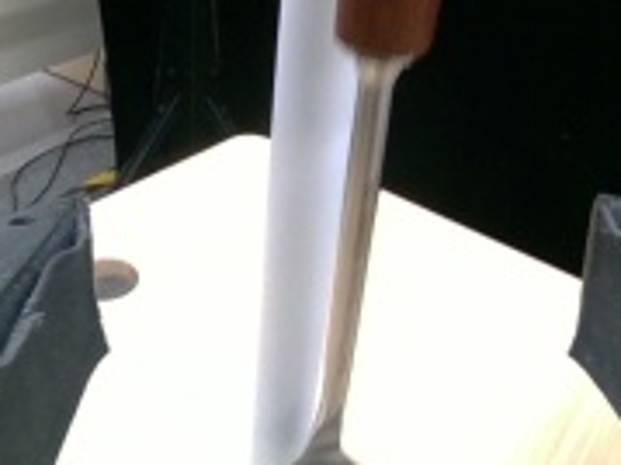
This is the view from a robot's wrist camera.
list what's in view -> A metal utensil with a brown handle, a tall white upright piece, a white tabletop with a round hole, dark gripper fingers, and some cables on the floor.
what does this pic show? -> A close-up from between two dark gripper fingers of a metal utensil with a brown handle beside a white upright piece, over a bright white table with a black backdrop behind it.
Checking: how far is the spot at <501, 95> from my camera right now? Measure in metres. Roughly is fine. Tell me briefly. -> 1.23 m, roughly.
